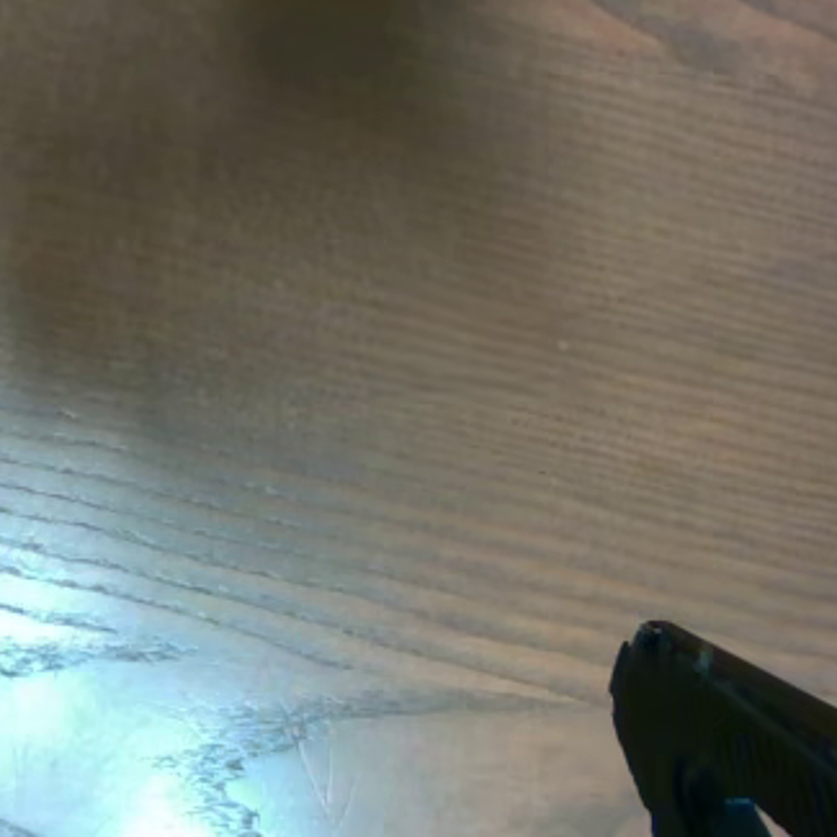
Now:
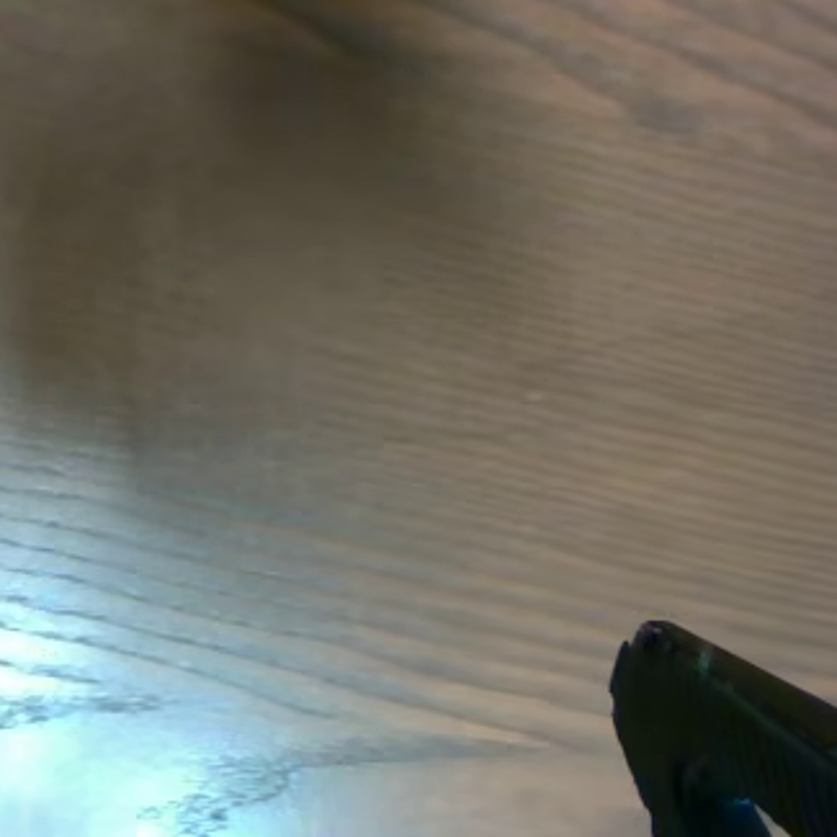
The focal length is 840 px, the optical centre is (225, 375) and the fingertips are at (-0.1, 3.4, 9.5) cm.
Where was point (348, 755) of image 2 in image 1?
[366, 707]
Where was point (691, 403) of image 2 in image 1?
[725, 353]
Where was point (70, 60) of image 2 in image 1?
out of view
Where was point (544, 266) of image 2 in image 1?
[576, 210]
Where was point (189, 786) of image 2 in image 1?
[205, 736]
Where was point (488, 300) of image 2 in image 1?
[517, 245]
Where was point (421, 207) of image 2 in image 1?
[449, 148]
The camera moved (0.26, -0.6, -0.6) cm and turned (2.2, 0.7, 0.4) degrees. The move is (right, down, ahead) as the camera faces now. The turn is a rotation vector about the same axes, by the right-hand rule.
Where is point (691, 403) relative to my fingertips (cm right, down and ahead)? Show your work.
In image 1: (725, 353)
Lens distortion: small
With the camera's turn undone = (725, 353) rotated by (-2.2, -0.7, -0.4) degrees = (711, 382)
Shift in y = 382 − 403 = -21 px
Pixels from centre = 382 − 375 = 7 px
Depth = (focal length × move down − pixels from centre × move ahead) / shift = (840 × (-0.6) − 7 × (-0.6)) / (-21) = (-504 − (-4.2)) / (-21) = -499.8 / (-21) = 23.8 cm
Right of the camera = (x − centre x) × depth / focal length = (691 − 225) × 23.8 / 840 = 13.2 cm
Down from the camera = (y − centre y) × depth / focal length = (403 − 375) × 23.8 / 840 = 0.8 cm
From the fingertips = (right, down, depth) − fingertips = (13.2, 0.8, 23.8) − (-0.1, 3.4, 9.5) = (13.3, -2.6, 14.3) cm
Between the fingers? no
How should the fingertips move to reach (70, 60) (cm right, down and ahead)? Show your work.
In image 1: out of view, so can't triangulate
Estimated depth ≈ 22.4 cm
Right of the camera = (x − centre x) × depth / focal length = (70 − 225) × 22.4 / 840 = -4.1 cm
Down from the camera = (y − centre y) × depth / focal length = (60 − 375) × 22.4 / 840 = -8.4 cm
From the fingertips = (right, down, depth) − fingertips = (-4.1, -8.4, 22.4) − (-0.1, 3.4, 9.5) = (-4.0, -11.8, 12.9) cm
Between the fingers? no
